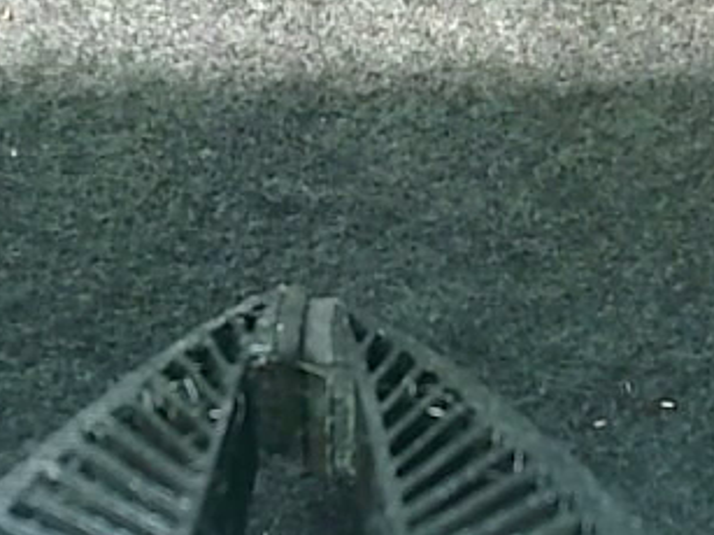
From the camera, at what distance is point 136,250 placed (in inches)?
5.87

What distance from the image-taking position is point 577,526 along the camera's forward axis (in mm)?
95

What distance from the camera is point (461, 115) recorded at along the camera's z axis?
14.6cm

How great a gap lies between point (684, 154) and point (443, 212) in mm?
34

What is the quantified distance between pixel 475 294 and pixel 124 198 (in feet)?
0.168

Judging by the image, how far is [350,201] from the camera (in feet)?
0.481

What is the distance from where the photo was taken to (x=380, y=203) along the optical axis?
5.76 inches

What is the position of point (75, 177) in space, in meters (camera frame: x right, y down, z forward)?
(-0.040, -0.013, 0.150)

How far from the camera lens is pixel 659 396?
0.467 feet

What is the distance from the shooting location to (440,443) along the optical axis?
0.355ft

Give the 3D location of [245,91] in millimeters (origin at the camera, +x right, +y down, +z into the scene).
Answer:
(-16, -25, 149)

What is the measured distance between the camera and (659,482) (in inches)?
5.59

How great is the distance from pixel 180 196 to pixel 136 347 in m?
0.022

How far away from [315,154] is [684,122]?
0.052 metres

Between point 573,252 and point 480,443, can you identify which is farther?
point 573,252

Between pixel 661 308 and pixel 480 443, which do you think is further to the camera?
pixel 661 308

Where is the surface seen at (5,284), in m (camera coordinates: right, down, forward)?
(-0.049, 0.002, 0.150)

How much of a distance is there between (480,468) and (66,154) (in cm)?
8.0

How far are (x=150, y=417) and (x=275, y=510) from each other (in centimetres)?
3.5

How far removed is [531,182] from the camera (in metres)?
0.145
